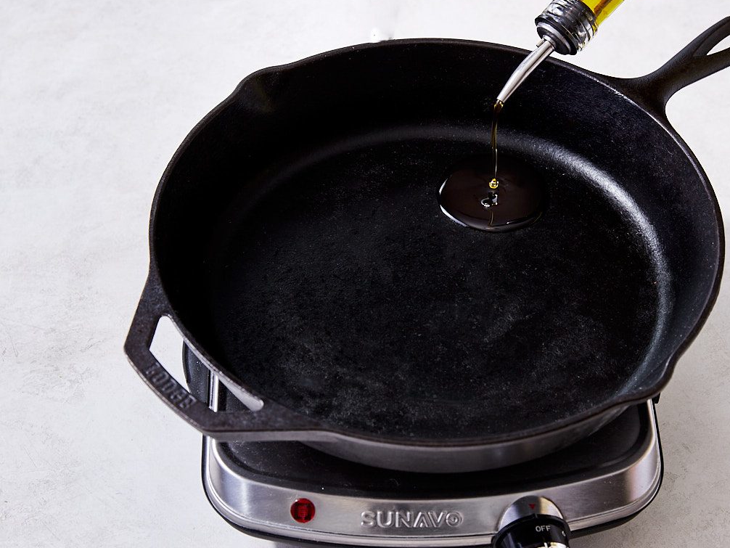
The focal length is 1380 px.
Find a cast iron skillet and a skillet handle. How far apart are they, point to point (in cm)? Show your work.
Cast iron skillet: pixel (421, 285), depth ≈ 72.7 cm
Skillet handle: pixel (191, 405), depth ≈ 60.2 cm
Gap across the image ≈ 11.0 cm
Depth gap = 72.7 − 60.2 = 12.5 cm
Distance = √(gap across the image² + depth gap²) = √(11.0² + 12.5²) = 16.7 cm
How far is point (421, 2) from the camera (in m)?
1.000
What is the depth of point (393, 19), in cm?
98.3
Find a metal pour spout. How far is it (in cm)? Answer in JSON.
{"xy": [554, 37], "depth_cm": 71.1}
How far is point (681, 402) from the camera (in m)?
0.777
